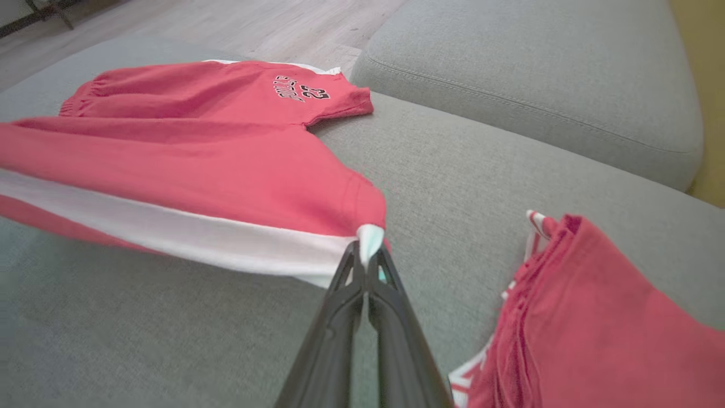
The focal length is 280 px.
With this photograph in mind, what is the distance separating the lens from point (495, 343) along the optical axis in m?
0.15

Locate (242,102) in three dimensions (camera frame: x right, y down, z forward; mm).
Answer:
(-128, -132, 293)

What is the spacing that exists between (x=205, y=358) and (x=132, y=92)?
10.73 inches

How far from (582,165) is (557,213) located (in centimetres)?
9.7

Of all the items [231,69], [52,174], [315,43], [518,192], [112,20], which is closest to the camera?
[52,174]

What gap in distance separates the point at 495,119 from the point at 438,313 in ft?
1.13

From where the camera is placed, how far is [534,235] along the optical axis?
202 millimetres

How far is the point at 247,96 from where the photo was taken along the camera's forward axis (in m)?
0.30

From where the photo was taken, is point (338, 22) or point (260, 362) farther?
point (338, 22)

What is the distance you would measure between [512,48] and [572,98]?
0.12m

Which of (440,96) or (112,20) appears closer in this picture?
(440,96)

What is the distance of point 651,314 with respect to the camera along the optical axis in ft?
0.53

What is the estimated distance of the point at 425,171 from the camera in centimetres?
25.6

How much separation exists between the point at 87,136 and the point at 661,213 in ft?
1.64

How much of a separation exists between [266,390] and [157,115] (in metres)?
0.27

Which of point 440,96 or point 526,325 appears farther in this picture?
point 440,96

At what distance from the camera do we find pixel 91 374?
0.571 feet

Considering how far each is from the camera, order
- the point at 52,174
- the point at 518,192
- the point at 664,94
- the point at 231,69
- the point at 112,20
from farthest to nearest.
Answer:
the point at 112,20
the point at 664,94
the point at 231,69
the point at 518,192
the point at 52,174

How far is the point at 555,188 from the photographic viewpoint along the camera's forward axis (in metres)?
0.26

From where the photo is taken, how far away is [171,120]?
232 mm

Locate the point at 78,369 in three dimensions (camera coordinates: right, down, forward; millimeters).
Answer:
(-191, 96, 176)

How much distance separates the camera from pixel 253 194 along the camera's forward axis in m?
0.18

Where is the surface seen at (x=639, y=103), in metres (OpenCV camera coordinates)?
(0.382, -0.170, 0.366)
